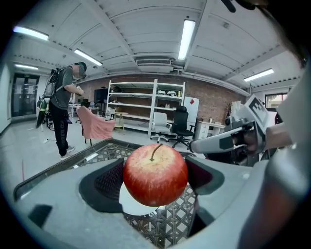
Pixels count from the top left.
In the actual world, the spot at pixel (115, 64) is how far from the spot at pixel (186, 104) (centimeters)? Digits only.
372.3
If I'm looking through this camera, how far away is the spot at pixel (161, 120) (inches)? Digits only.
99.5
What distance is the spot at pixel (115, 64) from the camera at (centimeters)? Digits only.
274.2
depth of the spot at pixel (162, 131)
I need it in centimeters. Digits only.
219.8
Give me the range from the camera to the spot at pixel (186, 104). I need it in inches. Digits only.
95.9
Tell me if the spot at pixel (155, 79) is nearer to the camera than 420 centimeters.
Yes.
